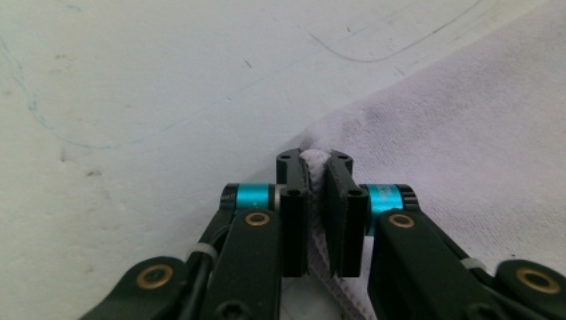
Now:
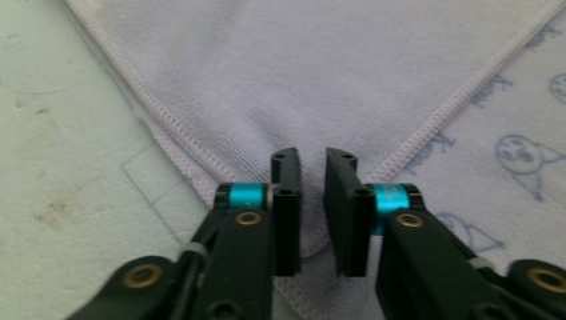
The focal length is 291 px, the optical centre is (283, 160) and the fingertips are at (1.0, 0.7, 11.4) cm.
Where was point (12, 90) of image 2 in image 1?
[58, 135]
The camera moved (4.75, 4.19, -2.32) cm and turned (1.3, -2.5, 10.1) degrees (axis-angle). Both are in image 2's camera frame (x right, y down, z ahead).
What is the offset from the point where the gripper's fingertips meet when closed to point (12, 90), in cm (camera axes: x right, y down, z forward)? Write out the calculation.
Same point in image 1: (58, 135)
Lens distortion: small
Without the rotation = (58, 135) rotated by (-1.3, 2.5, -10.1) degrees = (77, 180)
Parallax in y = 180 - 90 = 90 px
Pixels from centre = 180 - 160 = 20 px
Depth = (focal length * move down - pixels from centre * move ahead) / parallax = (291 * 4.19 - 20 * (-2.32)) / 90 = (1219.29 - (-46.4)) / 90 = 1265.69 / 90 = 14.1 cm
Right of the camera = (x - centre x) * depth / focal length = (12 - 283) * 14.1 / 291 = -13.1 cm
Down from the camera = (y - centre y) * depth / focal length = (90 - 160) * 14.1 / 291 = -3.4 cm
Offset = (right, down, depth) - fingertips = (-13.1, -3.4, 14.1) - (1.0, 0.7, 11.4) = (-14.1, -4.1, 2.7) cm
Between the fingers? no
